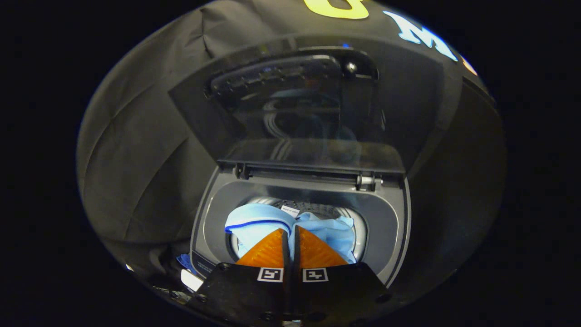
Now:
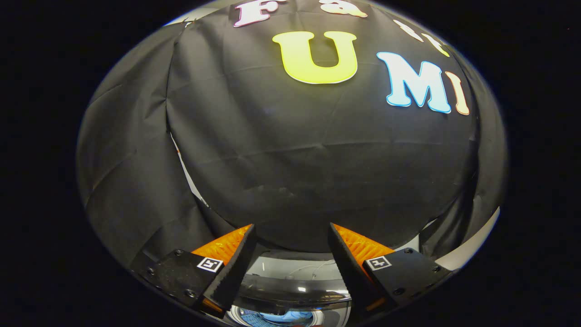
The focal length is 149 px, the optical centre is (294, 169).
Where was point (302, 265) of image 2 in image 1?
hidden
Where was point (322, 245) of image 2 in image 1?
hidden
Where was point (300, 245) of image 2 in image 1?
hidden
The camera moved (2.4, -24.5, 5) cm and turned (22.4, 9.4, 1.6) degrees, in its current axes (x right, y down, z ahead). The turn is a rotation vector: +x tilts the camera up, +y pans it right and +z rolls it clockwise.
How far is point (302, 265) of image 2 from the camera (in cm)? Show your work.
Match in image 1: hidden, so can't triangulate
Depth by eye ≈ 66.8 cm
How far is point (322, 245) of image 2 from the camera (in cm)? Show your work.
Match in image 1: hidden, so can't triangulate
Depth by eye ≈ 73.6 cm
